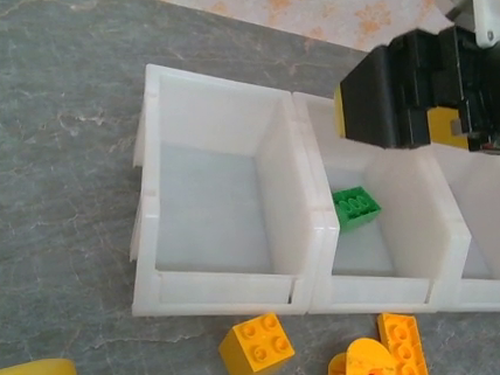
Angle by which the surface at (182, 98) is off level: 89 deg
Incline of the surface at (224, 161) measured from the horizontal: 4 deg
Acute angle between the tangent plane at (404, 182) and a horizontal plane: 89 deg
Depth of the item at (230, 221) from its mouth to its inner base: 7.7 centimetres
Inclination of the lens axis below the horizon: 46 deg
